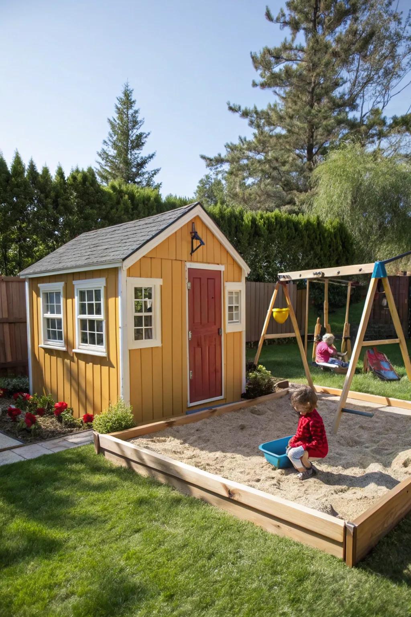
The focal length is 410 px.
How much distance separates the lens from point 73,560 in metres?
3.01

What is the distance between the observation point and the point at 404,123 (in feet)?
72.2

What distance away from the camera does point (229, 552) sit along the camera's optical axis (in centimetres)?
308

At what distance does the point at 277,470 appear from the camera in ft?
14.6

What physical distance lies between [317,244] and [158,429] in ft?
42.8

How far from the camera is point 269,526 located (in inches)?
134

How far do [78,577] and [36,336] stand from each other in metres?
5.81

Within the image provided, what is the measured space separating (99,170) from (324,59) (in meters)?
19.0

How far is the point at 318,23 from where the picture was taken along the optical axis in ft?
76.4

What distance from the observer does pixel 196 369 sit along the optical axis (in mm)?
6934

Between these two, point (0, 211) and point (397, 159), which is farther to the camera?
point (397, 159)

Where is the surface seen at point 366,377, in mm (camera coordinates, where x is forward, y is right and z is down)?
(9258, 3627, 1553)

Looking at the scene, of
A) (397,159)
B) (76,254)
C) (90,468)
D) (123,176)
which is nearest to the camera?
(90,468)

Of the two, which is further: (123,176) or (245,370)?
(123,176)

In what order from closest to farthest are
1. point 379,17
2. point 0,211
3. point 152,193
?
point 0,211 < point 152,193 < point 379,17

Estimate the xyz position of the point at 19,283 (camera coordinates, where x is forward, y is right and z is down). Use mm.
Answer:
(9516, -4315, -572)

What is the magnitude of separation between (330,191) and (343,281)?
344 inches

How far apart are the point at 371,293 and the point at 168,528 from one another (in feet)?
13.8

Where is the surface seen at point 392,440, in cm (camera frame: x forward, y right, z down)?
(539, 246, 173)

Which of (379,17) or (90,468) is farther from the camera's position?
(379,17)

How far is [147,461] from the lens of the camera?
14.5 feet

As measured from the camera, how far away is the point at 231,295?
769 cm

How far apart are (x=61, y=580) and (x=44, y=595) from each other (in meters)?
0.15
